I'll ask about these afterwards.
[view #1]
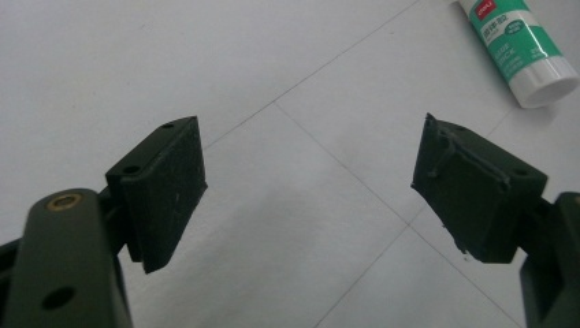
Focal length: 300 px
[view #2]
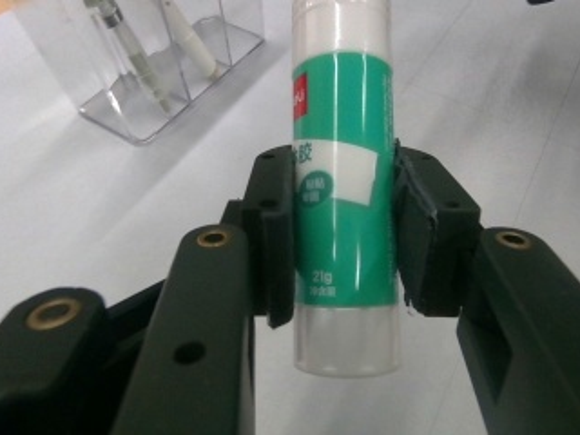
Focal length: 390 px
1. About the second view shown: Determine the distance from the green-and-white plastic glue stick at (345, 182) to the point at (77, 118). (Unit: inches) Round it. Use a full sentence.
Between the green-and-white plastic glue stick at (345, 182) and the point at (77, 118), the distance is 9 inches.
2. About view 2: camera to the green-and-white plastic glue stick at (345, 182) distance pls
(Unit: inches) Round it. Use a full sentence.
The estimated depth of the green-and-white plastic glue stick at (345, 182) from the camera is 3 inches.
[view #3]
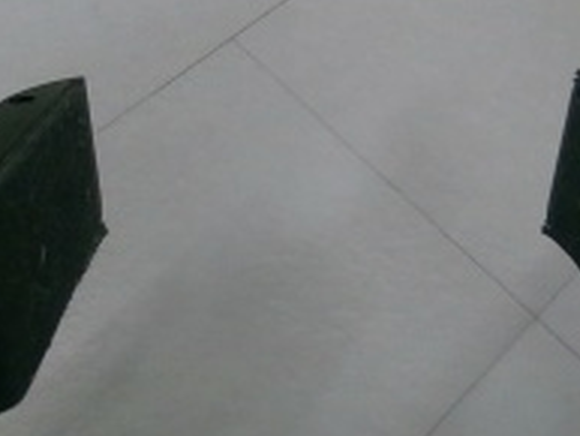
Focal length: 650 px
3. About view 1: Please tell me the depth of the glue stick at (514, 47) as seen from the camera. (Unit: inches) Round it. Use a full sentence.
The distance between the lens and the glue stick at (514, 47) is 6 inches.
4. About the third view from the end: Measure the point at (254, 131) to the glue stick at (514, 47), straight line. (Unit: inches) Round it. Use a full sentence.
The 3D distance between the point at (254, 131) and the glue stick at (514, 47) comes to 6 inches.
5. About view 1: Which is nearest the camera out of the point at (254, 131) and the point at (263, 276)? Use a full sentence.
Of the point at (254, 131) and the point at (263, 276), nearest the camera position is the point at (263, 276).
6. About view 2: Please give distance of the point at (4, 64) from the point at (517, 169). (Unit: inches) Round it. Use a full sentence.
From the point at (4, 64) to the point at (517, 169) it is 13 inches.
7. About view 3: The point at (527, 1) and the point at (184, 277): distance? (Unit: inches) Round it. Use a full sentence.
From the point at (527, 1) to the point at (184, 277) it is 4 inches.
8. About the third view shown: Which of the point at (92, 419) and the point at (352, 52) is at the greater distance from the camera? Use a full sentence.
Checking the point at (92, 419) against the point at (352, 52), the farther from the camera turns out to be the point at (352, 52).
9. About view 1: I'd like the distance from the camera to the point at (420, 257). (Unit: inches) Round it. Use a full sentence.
From the lens, the point at (420, 257) is about 5 inches away.
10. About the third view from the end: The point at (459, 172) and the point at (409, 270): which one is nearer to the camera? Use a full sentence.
Looking at the point at (459, 172) and the point at (409, 270), the camera sits closer to the point at (459, 172).
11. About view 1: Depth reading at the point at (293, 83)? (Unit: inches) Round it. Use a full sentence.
By my estimate, the point at (293, 83) is 7 inches from the camera.
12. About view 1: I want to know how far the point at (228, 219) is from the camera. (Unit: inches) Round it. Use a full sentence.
Seen from the camera, the point at (228, 219) lies at a depth of 5 inches.
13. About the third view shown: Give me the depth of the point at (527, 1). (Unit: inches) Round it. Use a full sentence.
The point at (527, 1) lies at roughly 6 inches from the camera.
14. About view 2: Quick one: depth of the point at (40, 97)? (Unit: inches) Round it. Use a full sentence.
From where the picture was taken, the point at (40, 97) is about 10 inches away.
